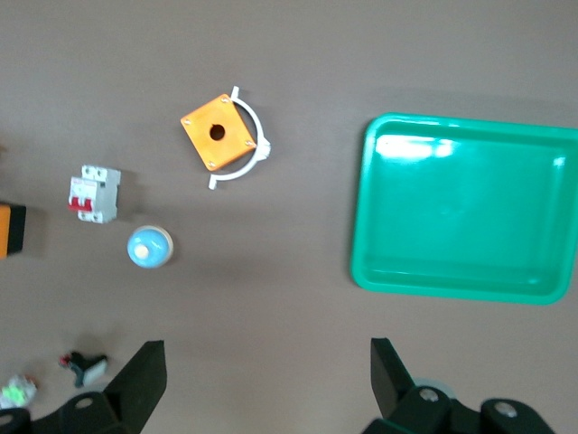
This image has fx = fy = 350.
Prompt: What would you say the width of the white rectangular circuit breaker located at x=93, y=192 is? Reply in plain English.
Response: From the image, the width of the white rectangular circuit breaker located at x=93, y=192 is estimated at 0.064m.

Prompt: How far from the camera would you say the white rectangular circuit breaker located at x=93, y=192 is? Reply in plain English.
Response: The white rectangular circuit breaker located at x=93, y=192 is at a depth of 0.472m.

